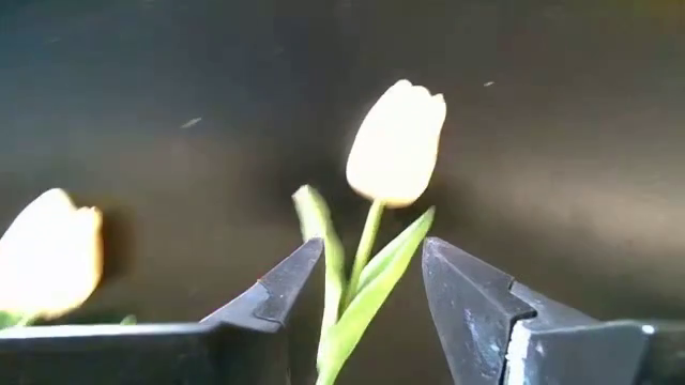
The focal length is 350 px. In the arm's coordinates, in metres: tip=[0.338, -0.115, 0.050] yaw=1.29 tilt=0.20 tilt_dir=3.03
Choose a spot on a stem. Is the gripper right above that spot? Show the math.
Stem: at (375, 215)
Spot straight below the gripper: (376, 213)
Gap right in the image ≈ -0.001 m
Gap up in the image ≈ -0.001 m
Image right, in the arm's axes = (cos(yaw), sin(yaw)) = (cos(1.29), sin(1.29)) = (0.277, 0.961)
Image up, in the arm's axes = (-sin(yaw), cos(yaw)) = (-0.961, 0.277)
Move = gap right × image right + gap up × image up = -0.001 × (0.277, 0.961) + (-0.001) × (-0.961, 0.277) = (0.001, -0.001) m
Target = tip + move = (0.338, -0.115) + (0.001, -0.001) = (0.339, -0.116) m
Distance to move = √(0.001² + (-0.001)²) = 0.001 m
Lined up (within 0.02 m)? 0.001 < 0.02, so yes
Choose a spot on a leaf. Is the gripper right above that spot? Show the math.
Leaf: at (386, 272)
Spot straight below the gripper: (376, 213)
Gap right in the image ≈ 0.005 m
Gap up in the image ≈ -0.028 m
Image right, in the arm's axes = (cos(yaw), sin(yaw)) = (cos(1.29), sin(1.29)) = (0.277, 0.961)
Image up, in the arm's axes = (-sin(yaw), cos(yaw)) = (-0.961, 0.277)
Move = gap right × image right + gap up × image up = 0.005 × (0.277, 0.961) + (-0.028) × (-0.961, 0.277) = (0.028, -0.003) m
Target = tip + move = (0.338, -0.115) + (0.028, -0.003) = (0.366, -0.118) m
Distance to move = √(0.028² + (-0.003)²) = 0.028 m
Lined up (within 0.02 m)? 0.028 ≥ 0.02, so no
